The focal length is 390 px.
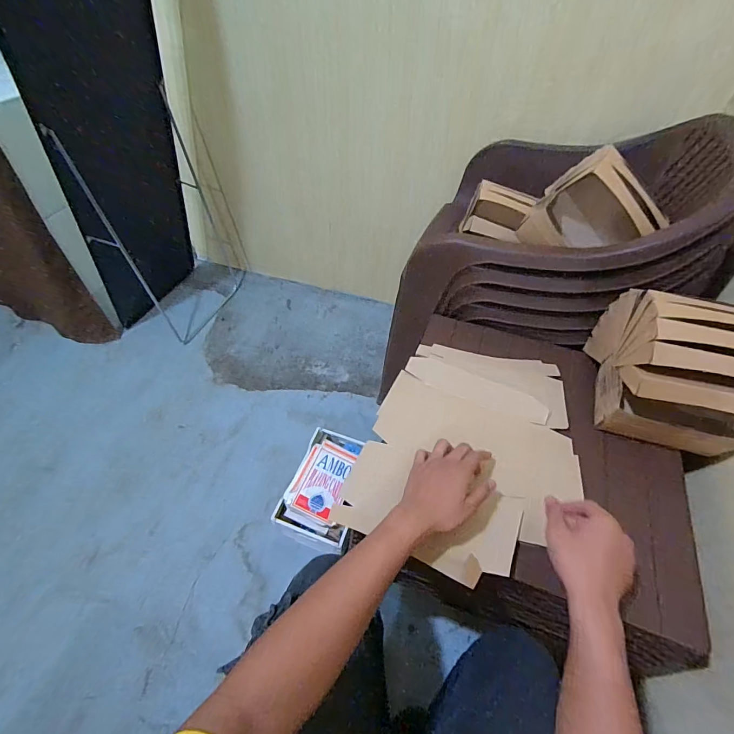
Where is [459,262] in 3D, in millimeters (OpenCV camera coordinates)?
(186, -210, 780)

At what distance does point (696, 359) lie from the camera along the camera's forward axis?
1.702 ft

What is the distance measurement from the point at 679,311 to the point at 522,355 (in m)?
0.262

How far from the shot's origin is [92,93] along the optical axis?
1187 mm

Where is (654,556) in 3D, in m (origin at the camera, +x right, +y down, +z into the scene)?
(0.386, 0.254, 0.518)

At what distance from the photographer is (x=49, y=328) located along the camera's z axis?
158.9cm

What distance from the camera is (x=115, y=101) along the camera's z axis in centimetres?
125.1

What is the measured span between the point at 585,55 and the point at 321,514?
139.2 centimetres

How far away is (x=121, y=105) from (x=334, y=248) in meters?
0.874

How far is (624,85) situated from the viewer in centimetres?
101.5

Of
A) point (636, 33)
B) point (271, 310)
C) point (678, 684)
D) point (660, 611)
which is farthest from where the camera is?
point (271, 310)

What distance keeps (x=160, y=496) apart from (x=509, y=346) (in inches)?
42.91

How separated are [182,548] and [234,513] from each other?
15.7 centimetres

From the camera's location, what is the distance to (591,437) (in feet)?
2.003

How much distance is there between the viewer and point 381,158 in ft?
4.616

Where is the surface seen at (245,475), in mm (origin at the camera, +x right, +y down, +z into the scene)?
(-394, 352, 1254)

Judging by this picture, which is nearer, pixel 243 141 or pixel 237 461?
pixel 237 461

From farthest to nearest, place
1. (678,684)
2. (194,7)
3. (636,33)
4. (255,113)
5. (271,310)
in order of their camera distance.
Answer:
(271,310)
(255,113)
(194,7)
(636,33)
(678,684)

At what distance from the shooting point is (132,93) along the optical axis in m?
1.286

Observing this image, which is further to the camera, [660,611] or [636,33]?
[636,33]

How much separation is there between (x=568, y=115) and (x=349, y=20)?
2.305ft

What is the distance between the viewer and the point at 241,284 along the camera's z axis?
183.9 centimetres

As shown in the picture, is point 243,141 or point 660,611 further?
point 243,141
